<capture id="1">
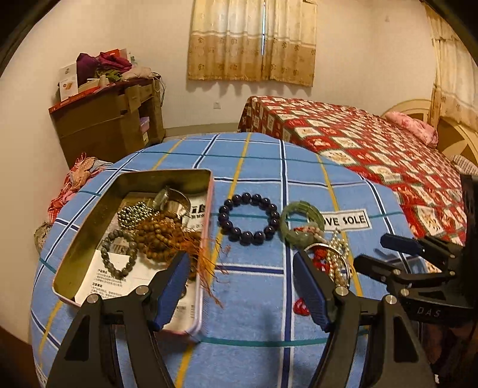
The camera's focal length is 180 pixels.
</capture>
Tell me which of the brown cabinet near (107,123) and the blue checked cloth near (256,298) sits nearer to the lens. The blue checked cloth.
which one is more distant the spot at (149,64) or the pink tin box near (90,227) The spot at (149,64).
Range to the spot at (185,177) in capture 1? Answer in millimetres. About 245 mm.
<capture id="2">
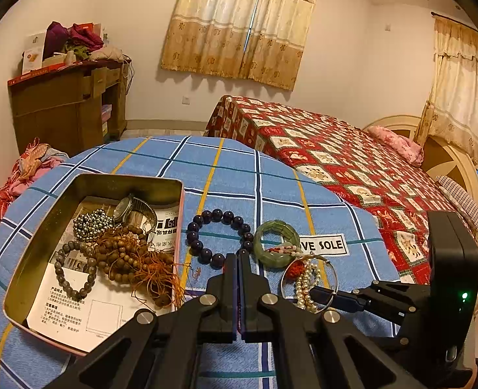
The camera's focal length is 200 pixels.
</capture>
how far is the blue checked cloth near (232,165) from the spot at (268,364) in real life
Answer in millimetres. About 315 mm.
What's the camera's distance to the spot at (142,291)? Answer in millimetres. About 150 mm.
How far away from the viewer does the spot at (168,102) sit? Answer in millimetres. About 1920 mm.
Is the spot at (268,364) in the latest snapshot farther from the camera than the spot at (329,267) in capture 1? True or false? False.
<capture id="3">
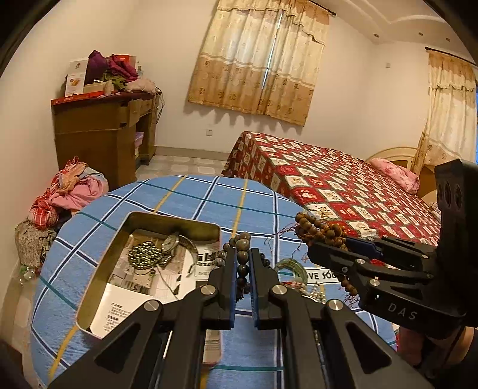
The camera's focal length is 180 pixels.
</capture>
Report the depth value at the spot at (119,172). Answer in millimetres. About 1016 mm.
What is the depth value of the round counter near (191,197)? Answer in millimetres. About 389 mm.
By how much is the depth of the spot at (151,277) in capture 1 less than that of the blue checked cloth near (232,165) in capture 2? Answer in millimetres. 206 mm.
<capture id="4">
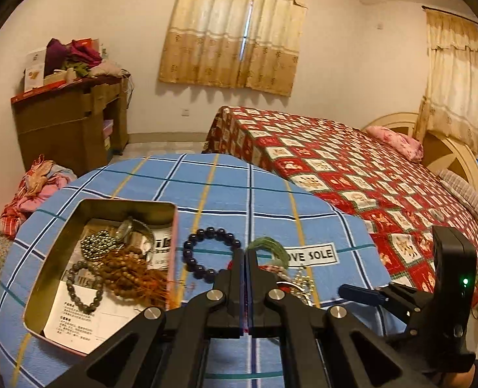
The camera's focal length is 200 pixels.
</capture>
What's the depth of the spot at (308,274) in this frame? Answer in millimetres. About 234 mm.
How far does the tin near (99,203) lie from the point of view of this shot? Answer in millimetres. About 228 mm.
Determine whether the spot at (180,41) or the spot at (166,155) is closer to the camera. The spot at (166,155).
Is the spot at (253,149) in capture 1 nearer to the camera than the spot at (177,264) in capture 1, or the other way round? The spot at (177,264) in capture 1.
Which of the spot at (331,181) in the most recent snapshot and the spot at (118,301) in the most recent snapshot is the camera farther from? The spot at (331,181) in the most recent snapshot.
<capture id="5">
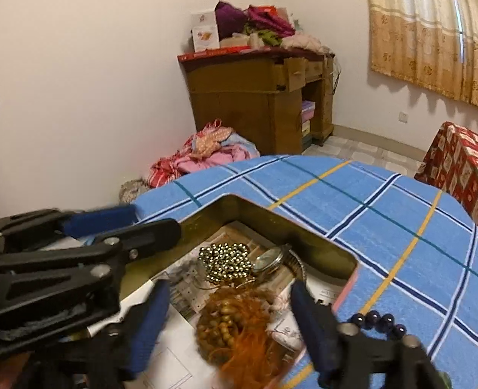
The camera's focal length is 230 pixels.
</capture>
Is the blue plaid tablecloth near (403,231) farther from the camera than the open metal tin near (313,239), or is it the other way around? The blue plaid tablecloth.
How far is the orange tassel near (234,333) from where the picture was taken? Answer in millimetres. About 135 mm.
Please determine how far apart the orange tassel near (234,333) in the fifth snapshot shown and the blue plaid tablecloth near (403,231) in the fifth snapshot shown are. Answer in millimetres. About 217 mm.
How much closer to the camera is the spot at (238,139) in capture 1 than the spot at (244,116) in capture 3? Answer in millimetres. 1638 mm.
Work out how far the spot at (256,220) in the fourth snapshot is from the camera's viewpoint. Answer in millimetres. About 306 mm.
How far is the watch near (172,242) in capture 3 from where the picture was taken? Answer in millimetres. About 253 mm.
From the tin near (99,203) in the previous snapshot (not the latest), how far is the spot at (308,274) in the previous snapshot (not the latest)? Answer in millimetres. About 298 mm.
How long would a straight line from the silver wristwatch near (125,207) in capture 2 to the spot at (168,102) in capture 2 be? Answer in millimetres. About 2088 mm.
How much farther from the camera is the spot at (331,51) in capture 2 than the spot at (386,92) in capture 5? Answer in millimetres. 303 mm.
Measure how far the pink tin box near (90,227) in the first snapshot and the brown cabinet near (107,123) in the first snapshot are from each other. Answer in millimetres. About 1050 mm.
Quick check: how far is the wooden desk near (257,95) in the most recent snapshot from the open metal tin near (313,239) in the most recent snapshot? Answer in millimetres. About 1036 mm.
